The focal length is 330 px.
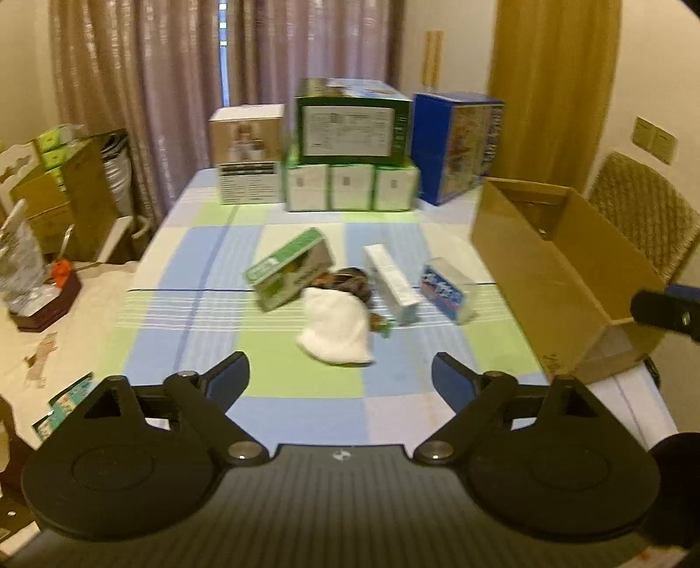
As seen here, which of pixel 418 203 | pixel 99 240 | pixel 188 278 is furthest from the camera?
pixel 99 240

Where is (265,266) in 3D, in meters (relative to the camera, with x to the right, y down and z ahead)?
(-0.097, -0.013, 0.409)

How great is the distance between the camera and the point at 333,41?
3.953 ft

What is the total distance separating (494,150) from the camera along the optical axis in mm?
737

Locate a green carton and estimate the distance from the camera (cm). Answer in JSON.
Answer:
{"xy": [288, 274], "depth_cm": 41.9}

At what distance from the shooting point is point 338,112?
0.506 meters

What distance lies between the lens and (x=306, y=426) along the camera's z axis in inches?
12.05

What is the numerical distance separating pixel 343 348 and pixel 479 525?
12.89 inches

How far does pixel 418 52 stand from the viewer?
1048mm

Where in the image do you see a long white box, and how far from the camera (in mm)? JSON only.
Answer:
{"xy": [390, 284], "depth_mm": 422}

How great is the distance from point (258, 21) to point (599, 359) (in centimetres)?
161.8

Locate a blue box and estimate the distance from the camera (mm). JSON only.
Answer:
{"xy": [455, 145], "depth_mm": 592}

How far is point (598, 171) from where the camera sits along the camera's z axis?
2.555ft

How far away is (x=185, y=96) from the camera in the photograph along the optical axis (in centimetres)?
127.2

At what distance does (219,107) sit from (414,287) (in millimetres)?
1361

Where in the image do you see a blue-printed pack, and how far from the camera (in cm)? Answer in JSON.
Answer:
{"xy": [446, 290], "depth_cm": 41.8}

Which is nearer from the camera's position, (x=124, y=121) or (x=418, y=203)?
(x=418, y=203)

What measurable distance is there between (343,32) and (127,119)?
111.7cm

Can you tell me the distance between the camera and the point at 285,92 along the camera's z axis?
53.19 inches

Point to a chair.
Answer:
(643,218)

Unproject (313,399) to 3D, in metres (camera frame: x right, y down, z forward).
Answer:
(-0.030, 0.131, 0.332)

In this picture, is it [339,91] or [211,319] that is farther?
[339,91]

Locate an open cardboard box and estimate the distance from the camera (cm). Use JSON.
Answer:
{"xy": [547, 280], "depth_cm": 34.7}
